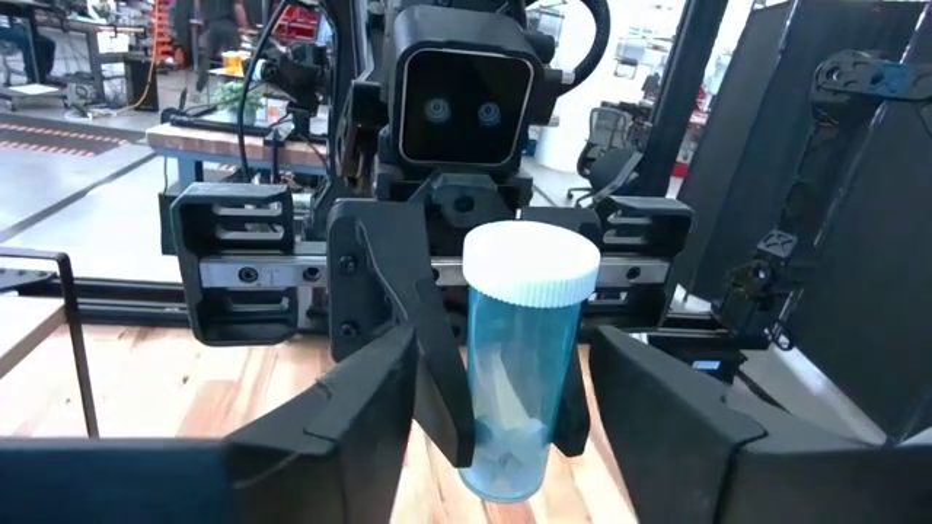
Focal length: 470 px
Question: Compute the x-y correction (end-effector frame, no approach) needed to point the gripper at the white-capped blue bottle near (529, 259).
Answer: Right by 0.2 cm, then up by 2.5 cm.

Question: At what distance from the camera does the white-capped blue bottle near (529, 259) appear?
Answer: 9.2 cm.

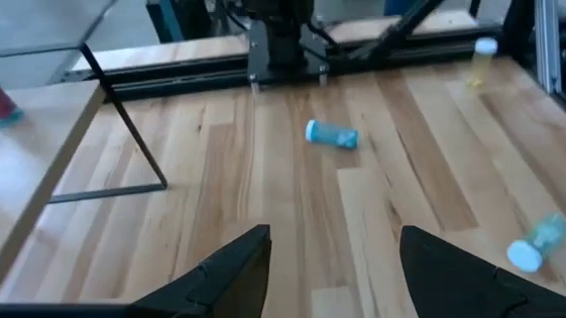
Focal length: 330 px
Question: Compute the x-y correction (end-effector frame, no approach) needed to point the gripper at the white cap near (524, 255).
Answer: Right by 17.6 cm, then down by 10.1 cm.

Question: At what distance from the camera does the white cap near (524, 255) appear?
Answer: 28.6 cm.

